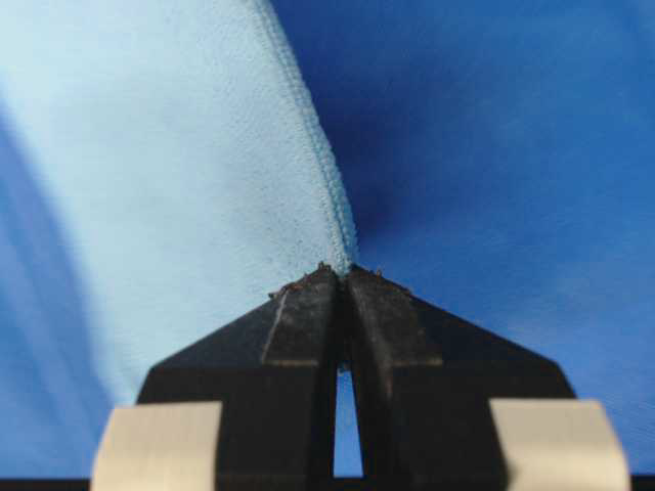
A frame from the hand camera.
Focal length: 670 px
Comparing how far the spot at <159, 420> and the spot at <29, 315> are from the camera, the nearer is the spot at <159, 420>.
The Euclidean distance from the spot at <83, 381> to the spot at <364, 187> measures 5.4 inches.
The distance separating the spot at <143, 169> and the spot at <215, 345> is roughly 6.4 inches.
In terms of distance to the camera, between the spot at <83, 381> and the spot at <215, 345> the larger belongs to the spot at <83, 381>.
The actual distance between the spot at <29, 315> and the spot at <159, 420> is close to 8.5 inches.
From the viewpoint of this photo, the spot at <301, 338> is 3.9 inches away.
